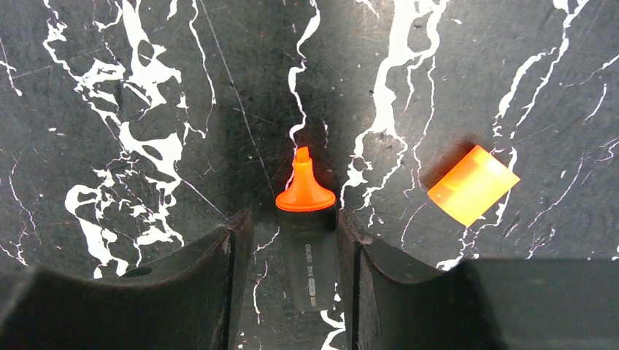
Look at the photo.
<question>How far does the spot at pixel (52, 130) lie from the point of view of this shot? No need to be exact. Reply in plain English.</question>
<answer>Approximately 14 centimeters.</answer>
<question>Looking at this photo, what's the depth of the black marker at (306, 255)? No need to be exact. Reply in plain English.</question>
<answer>It's 15 centimeters away.</answer>
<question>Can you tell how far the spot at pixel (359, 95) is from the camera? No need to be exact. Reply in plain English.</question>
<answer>Its depth is about 13 centimeters.</answer>
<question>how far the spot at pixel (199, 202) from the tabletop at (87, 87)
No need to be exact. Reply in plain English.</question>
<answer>Roughly 7 centimeters in a straight line.</answer>
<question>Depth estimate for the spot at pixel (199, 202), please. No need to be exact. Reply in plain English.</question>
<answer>Close to 16 centimeters.</answer>
